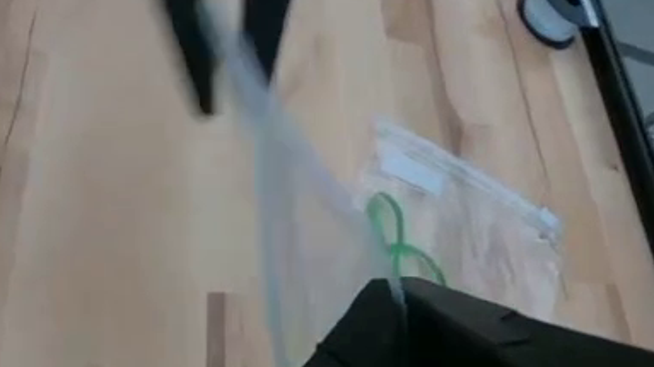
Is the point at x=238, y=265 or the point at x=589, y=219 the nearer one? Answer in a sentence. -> Of the two, the point at x=238, y=265 and the point at x=589, y=219, the one nearest the camera is the point at x=238, y=265.
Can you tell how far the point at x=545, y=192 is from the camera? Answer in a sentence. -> The distance from the camera to the point at x=545, y=192 is 42.2 centimeters.
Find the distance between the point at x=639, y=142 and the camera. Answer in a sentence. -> Looking through the camera, the point at x=639, y=142 is about 47.4 centimeters away.
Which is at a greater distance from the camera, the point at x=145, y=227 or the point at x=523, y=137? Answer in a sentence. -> For the point at x=145, y=227 versus the point at x=523, y=137, the deeper object is the point at x=523, y=137.
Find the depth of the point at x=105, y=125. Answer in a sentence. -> The distance from the camera to the point at x=105, y=125 is 30.4 centimeters.
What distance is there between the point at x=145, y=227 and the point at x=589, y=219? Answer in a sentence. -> The actual distance between the point at x=145, y=227 and the point at x=589, y=219 is close to 33.3 centimeters.
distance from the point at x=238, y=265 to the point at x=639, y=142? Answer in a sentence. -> The real-world distance between the point at x=238, y=265 and the point at x=639, y=142 is approximately 37.3 centimeters.
